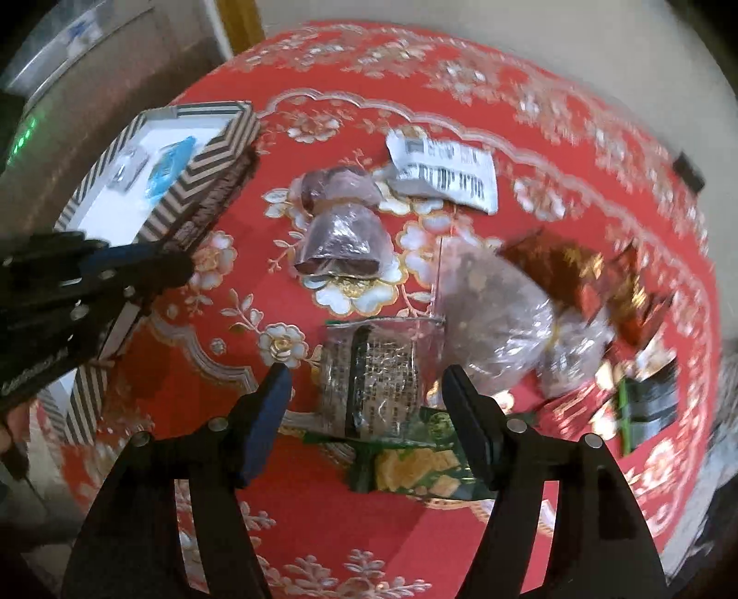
Is the distance from the camera to the surface at (534, 87) smaller than the distance from the camera to the surface at (162, 161)? Return a boolean.
Answer: False
Quick one: the surface at (490, 364) or the surface at (262, 445), which is farther out from the camera?
Answer: The surface at (490, 364)
What's the difference between how far the surface at (189, 364) is and how far the surface at (467, 326) is from the camera?
Answer: 2.4 cm
Taking 30 cm as the threshold, is the surface at (334, 278) beyond it from the camera? Return a boolean.
Answer: False
